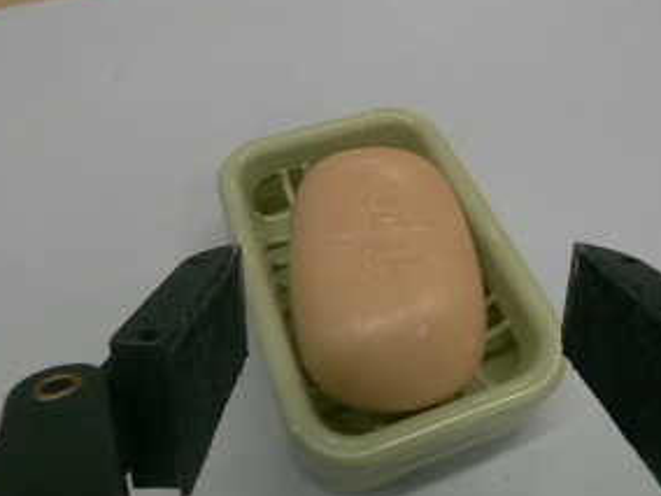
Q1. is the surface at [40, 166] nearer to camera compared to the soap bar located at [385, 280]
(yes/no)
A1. No.

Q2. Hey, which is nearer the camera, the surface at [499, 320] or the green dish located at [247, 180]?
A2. surface at [499, 320]

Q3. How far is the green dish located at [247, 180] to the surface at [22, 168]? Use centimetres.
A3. 11.5

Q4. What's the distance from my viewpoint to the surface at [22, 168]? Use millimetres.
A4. 225

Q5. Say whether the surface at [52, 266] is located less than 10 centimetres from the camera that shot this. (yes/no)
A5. No.

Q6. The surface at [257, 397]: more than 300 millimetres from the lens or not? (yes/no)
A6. No.

